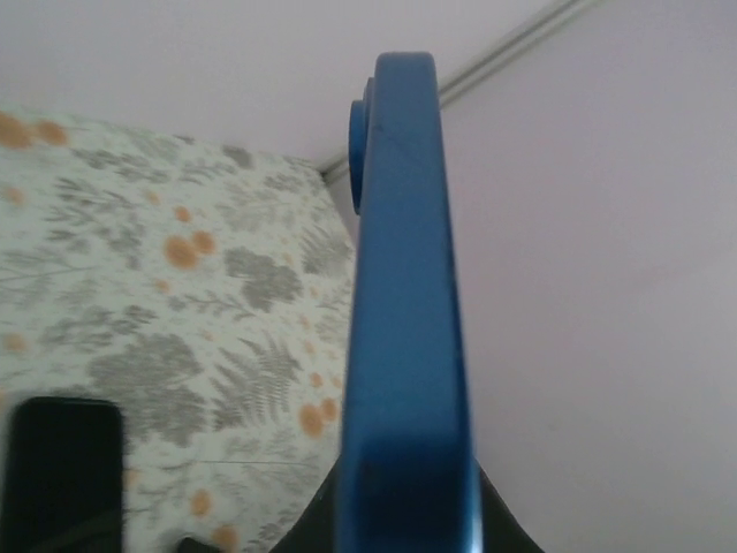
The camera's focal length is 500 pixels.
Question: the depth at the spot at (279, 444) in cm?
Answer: ~53.3 cm

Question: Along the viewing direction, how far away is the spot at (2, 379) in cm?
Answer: ~36.0 cm

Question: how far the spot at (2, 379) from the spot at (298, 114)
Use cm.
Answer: ~49.3 cm

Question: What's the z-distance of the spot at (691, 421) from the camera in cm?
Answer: ~71.2 cm

